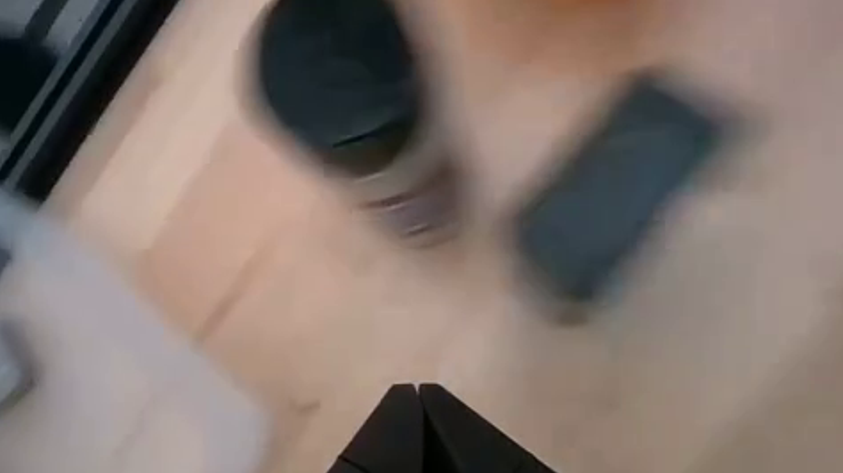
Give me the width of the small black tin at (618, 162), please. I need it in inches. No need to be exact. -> 1 in
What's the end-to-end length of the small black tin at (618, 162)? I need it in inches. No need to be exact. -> 2 in
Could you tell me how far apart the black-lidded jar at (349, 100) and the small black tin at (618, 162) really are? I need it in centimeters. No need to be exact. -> 7 cm
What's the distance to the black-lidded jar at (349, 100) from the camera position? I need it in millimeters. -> 128 mm
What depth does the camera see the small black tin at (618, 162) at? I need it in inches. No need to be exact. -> 5 in
